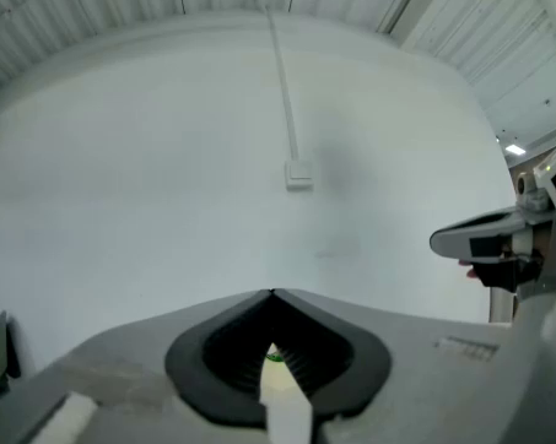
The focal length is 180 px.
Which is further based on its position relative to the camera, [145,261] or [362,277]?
[362,277]

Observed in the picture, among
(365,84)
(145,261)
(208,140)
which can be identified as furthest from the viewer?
(365,84)

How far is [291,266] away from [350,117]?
0.65 meters

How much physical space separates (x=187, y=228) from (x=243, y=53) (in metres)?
0.85

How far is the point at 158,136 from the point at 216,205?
0.35 metres

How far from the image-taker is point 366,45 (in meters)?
0.81

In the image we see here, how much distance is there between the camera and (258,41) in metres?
0.68

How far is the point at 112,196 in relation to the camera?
504 millimetres

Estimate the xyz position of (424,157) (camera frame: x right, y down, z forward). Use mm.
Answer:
(713, -284, 741)

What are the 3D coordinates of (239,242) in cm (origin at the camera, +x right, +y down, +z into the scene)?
(-11.6, 6.4, 56.4)

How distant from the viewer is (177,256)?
0.53m

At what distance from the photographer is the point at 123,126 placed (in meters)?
0.53

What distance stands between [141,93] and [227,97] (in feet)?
1.30

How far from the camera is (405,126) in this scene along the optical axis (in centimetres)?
74.7

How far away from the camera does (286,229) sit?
592 millimetres

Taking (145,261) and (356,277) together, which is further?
(356,277)

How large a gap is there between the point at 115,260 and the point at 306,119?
859 mm

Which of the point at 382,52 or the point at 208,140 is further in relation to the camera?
the point at 382,52

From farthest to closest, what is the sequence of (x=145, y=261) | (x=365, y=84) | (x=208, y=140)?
(x=365, y=84) → (x=208, y=140) → (x=145, y=261)

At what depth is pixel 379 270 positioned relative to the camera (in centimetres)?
62.7

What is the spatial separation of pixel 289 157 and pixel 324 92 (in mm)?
389

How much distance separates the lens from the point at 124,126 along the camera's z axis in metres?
0.53

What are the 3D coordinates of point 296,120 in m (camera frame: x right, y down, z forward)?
(0.077, -0.389, 0.648)
